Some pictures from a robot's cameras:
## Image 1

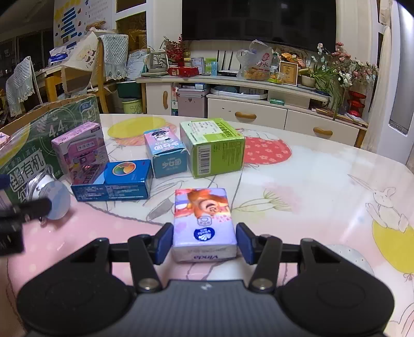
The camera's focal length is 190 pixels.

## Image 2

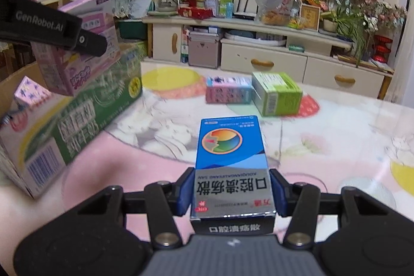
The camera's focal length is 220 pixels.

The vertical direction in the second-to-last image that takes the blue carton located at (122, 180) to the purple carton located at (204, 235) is down.
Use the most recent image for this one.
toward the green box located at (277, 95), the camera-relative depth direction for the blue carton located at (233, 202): farther
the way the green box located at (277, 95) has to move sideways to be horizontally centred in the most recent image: left.
